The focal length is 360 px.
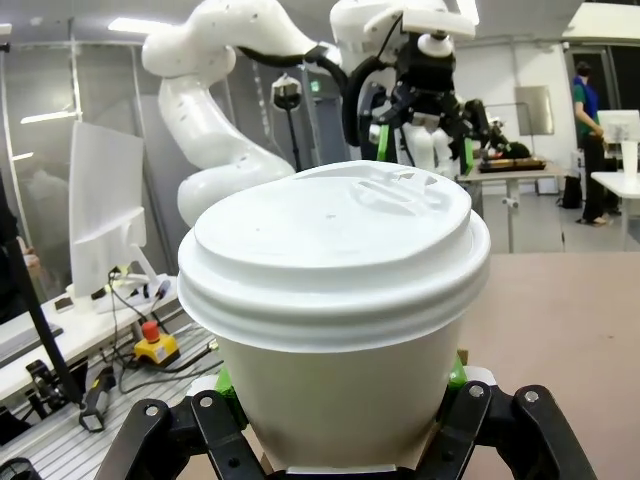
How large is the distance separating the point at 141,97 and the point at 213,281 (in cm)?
353.6

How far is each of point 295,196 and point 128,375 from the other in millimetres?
827

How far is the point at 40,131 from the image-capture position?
2047 millimetres

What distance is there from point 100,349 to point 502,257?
899mm

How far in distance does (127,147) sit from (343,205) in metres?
1.055

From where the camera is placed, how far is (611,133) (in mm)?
3319

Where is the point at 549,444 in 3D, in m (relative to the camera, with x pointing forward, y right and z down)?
(0.069, 0.057, 0.049)

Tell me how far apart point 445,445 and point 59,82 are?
323.7cm

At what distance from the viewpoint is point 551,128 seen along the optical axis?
496.7cm

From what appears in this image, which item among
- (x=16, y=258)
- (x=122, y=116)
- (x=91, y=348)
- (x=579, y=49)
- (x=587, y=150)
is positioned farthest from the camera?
(x=579, y=49)

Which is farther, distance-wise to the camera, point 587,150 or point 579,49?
point 579,49

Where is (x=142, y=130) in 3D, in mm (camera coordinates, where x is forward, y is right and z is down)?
(2934, -1615, -1078)

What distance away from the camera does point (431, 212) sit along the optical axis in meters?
0.084

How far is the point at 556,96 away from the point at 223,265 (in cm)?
659.1

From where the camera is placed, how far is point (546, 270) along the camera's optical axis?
552 millimetres

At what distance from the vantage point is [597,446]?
0.204 metres

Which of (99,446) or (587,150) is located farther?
(587,150)

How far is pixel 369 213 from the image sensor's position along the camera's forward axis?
0.086 meters

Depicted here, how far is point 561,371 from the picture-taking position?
31.3 cm

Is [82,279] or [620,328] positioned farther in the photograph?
[82,279]

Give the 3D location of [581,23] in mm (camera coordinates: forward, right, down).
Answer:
(3844, 4139, -3567)

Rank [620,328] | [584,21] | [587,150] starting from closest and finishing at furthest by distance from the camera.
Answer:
[620,328]
[587,150]
[584,21]

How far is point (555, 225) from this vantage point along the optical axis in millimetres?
3364
